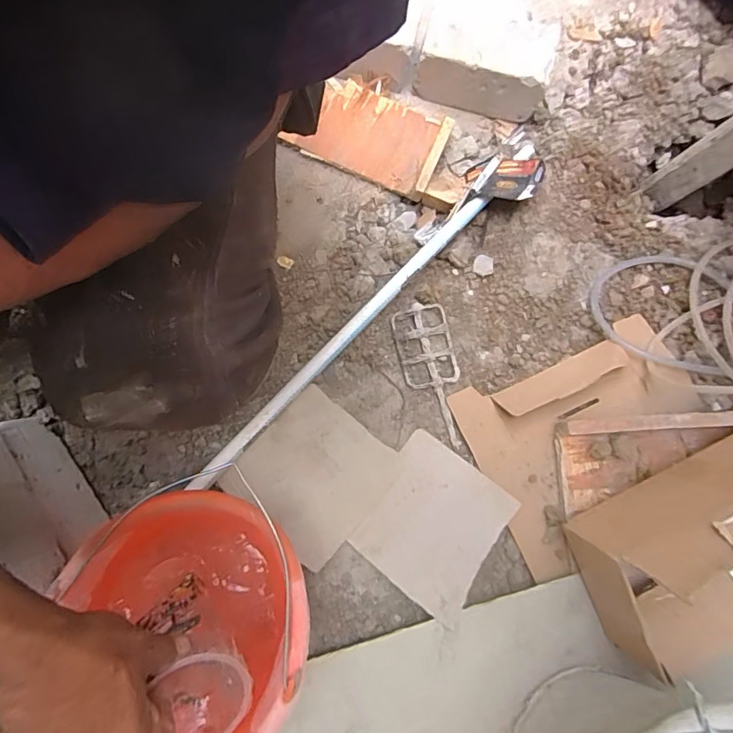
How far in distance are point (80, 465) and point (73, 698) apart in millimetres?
368

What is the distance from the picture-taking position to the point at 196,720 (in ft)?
1.362

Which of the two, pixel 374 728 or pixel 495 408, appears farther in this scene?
pixel 495 408

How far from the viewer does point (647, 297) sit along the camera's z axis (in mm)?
735

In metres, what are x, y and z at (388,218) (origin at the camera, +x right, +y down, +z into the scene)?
(0.033, -0.237, 0.774)

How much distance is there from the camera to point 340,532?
62.1 cm

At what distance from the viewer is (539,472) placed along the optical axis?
0.658m

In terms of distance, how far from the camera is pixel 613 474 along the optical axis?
0.654 meters

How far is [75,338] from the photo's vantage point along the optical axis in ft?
0.797

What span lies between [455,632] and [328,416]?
0.286 meters

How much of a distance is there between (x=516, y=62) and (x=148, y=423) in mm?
732

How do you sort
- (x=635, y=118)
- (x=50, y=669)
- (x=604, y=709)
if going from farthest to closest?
(x=635, y=118) → (x=604, y=709) → (x=50, y=669)

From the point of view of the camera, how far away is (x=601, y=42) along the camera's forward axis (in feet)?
2.775

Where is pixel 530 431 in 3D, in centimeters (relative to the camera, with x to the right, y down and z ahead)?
(20.9, 8.1, 66.5)

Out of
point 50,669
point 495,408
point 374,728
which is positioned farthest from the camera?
point 495,408

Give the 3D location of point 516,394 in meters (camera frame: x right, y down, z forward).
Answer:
(0.193, 0.034, 0.668)

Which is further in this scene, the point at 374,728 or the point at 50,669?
the point at 374,728

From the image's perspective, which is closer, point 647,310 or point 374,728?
point 374,728

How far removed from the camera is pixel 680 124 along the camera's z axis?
79.7cm

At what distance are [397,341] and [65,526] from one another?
457mm

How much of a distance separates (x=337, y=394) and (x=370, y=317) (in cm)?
11.7

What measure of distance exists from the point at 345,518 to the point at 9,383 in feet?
1.556

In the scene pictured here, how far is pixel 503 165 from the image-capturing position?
2.480ft
